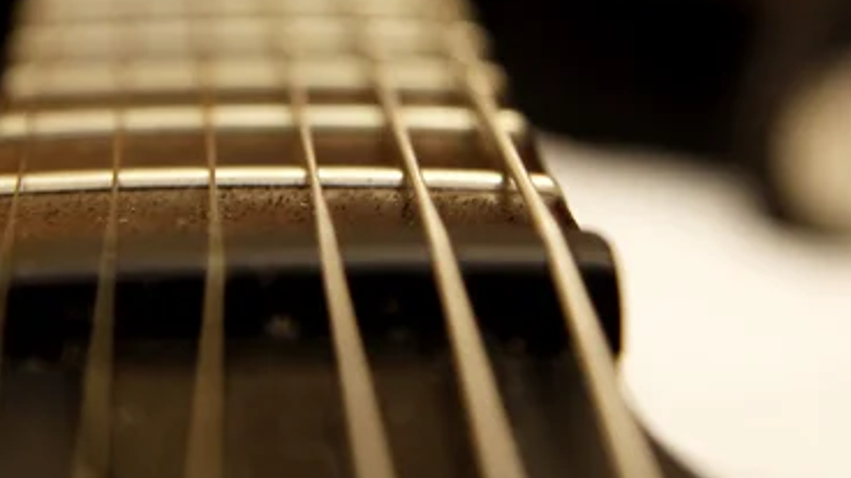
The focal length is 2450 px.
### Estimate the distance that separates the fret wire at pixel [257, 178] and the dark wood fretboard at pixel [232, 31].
Straight line: 5.0 cm.

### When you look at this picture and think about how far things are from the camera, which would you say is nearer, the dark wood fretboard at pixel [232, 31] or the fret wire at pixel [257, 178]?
The fret wire is closer.

